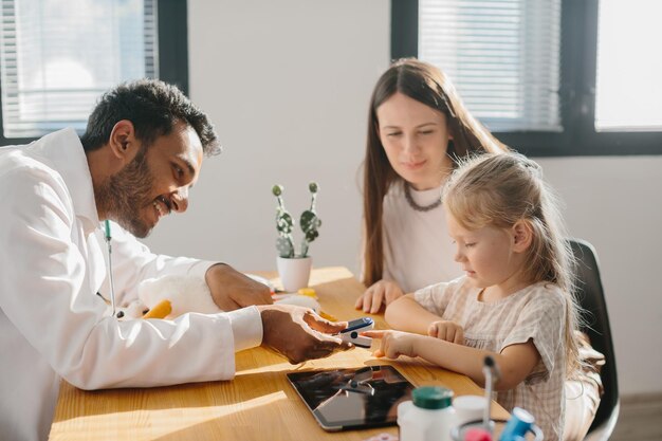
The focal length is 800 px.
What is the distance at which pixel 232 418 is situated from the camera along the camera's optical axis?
3.75ft

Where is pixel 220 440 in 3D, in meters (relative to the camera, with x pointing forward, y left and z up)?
(1.07, 0.15, -0.29)

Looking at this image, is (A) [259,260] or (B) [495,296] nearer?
(B) [495,296]

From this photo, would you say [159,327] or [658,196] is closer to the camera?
[159,327]

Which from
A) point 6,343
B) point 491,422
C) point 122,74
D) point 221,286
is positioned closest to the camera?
point 491,422

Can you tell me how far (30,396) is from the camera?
1405 millimetres

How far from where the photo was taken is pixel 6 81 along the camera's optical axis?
274cm

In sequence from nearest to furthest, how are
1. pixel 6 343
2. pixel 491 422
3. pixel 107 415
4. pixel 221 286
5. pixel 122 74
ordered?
1. pixel 491 422
2. pixel 107 415
3. pixel 6 343
4. pixel 221 286
5. pixel 122 74

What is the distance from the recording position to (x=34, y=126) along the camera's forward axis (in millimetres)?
2775

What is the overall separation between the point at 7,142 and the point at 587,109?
84.1 inches

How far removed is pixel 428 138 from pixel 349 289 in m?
0.44

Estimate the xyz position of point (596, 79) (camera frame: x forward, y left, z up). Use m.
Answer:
(3.10, -1.03, 0.55)

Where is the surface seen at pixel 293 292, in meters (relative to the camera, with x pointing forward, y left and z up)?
(2.01, 0.09, -0.18)

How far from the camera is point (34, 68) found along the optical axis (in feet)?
9.02

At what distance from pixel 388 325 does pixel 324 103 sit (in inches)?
52.7

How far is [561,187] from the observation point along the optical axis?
3.08 metres

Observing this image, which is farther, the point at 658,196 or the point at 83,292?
the point at 658,196

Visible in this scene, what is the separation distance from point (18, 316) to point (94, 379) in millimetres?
164

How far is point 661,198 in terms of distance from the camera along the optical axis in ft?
10.4

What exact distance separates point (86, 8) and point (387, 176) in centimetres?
127

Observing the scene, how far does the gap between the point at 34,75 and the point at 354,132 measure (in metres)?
1.14

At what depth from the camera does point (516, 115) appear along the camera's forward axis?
10.1ft

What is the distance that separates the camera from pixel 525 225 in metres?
1.46
